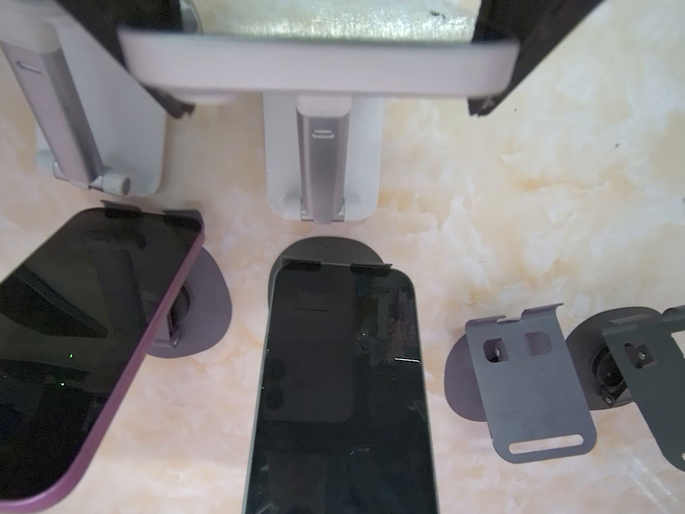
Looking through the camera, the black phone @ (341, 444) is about 13.4 centimetres away.
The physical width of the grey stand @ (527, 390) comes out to 8.9 centimetres.
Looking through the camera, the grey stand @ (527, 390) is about 21.3 centimetres away.
